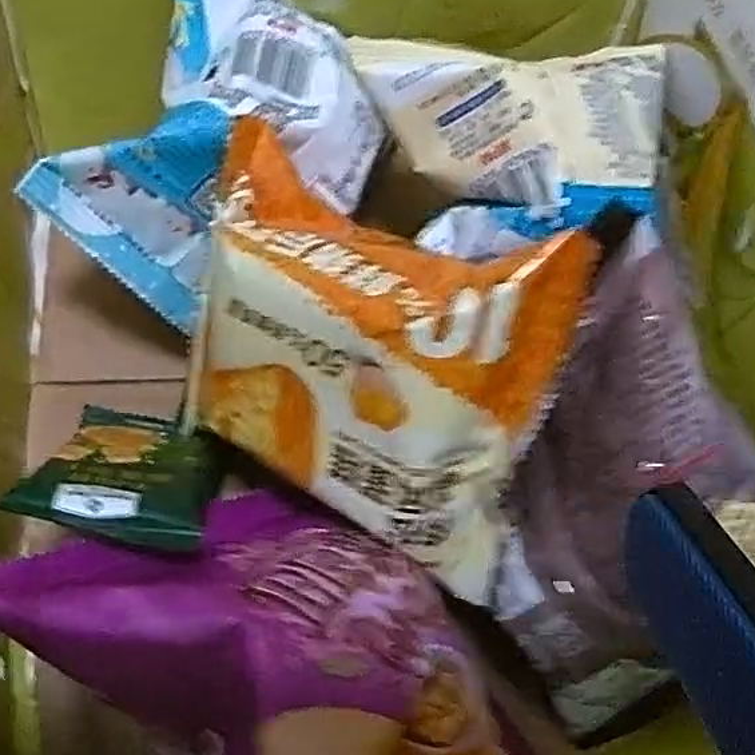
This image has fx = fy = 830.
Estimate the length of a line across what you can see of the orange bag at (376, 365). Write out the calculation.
Physical size ~ 8.4 cm
Opposite edges: (200, 309), (540, 417)
Size in pixels = sqrt((540 - 200)**2 + (417 - 309)**2) = 357 px
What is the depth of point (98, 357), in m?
0.270
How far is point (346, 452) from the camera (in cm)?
18.4
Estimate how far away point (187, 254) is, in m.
0.223
